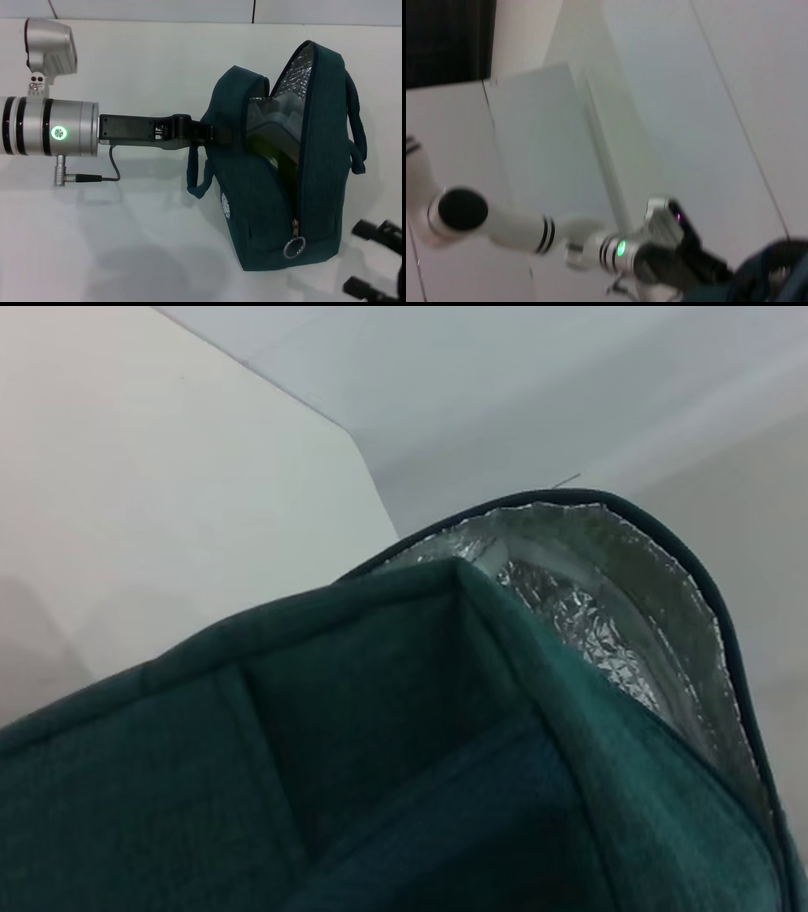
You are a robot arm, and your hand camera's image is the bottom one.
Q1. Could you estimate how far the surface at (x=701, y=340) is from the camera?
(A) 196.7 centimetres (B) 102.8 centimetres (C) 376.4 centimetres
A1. B

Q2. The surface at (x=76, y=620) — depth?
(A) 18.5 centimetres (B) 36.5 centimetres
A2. B

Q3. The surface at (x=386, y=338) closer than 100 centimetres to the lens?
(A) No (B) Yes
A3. B

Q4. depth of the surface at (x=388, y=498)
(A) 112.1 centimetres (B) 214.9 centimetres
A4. A

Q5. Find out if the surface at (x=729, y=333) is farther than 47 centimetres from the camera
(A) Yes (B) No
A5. A

